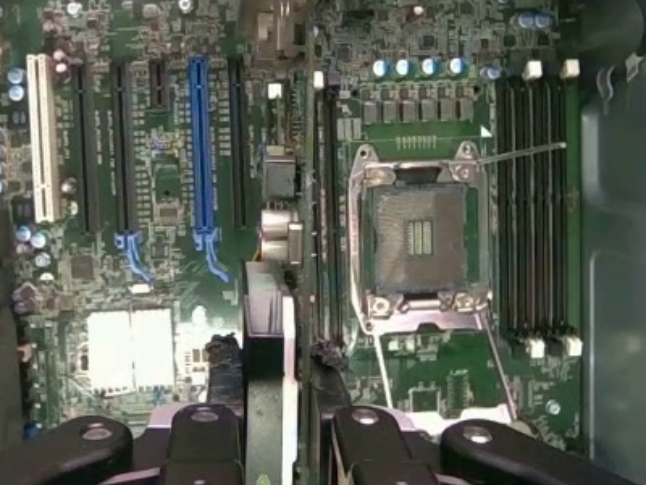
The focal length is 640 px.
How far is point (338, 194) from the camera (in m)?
0.341
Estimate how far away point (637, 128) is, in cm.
30.1
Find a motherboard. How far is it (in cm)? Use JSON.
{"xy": [155, 149], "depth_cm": 33.8}
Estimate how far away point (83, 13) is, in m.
0.334
